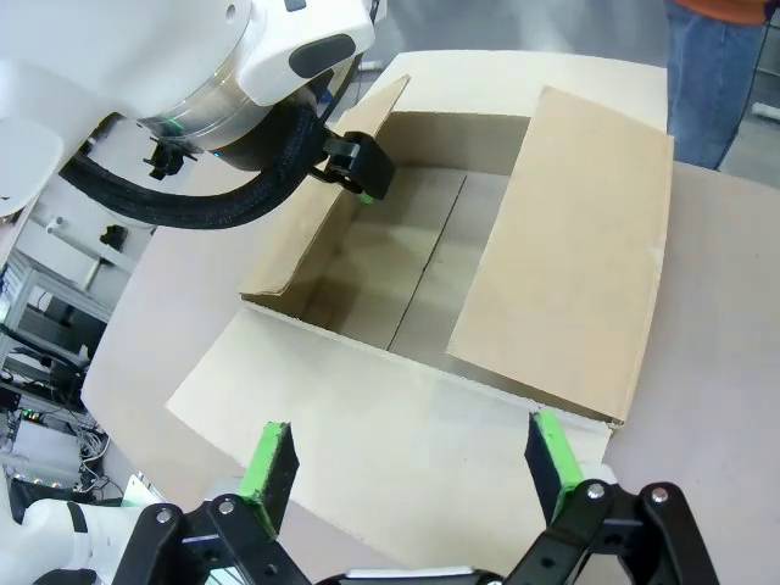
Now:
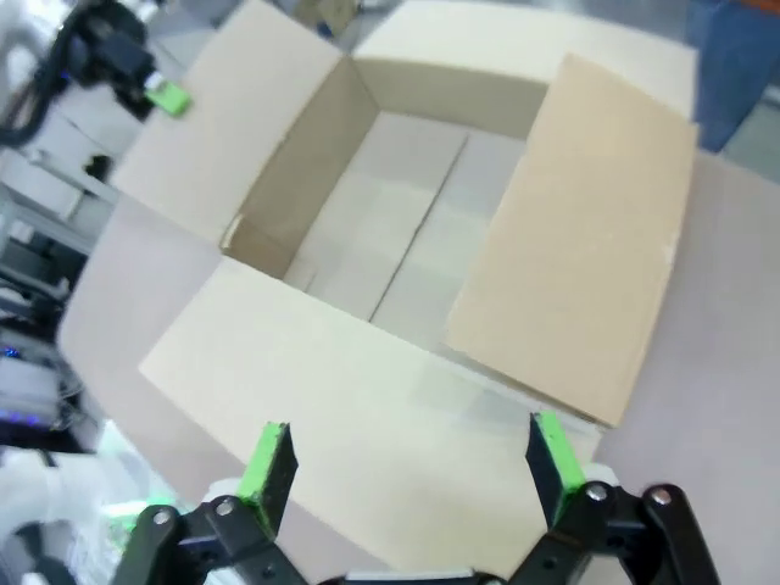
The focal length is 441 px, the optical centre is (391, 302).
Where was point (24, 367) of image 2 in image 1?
[46, 431]
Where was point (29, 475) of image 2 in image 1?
[53, 523]
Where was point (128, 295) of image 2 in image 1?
[151, 349]
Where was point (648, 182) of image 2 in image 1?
[630, 192]
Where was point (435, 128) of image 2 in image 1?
[435, 173]
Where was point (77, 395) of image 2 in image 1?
[99, 459]
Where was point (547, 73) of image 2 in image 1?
[528, 107]
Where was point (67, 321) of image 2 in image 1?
[91, 376]
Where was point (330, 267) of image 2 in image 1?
[345, 309]
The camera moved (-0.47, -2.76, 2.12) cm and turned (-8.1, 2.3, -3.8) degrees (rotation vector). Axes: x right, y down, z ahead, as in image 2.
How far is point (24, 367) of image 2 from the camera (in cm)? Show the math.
Match in image 1: (46, 431)
Lens distortion: too large to triangulate
Estimated depth ≈ 155.0 cm
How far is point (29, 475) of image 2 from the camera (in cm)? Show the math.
Match in image 1: (53, 523)
Lens distortion: too large to triangulate
Estimated depth ≈ 42.5 cm
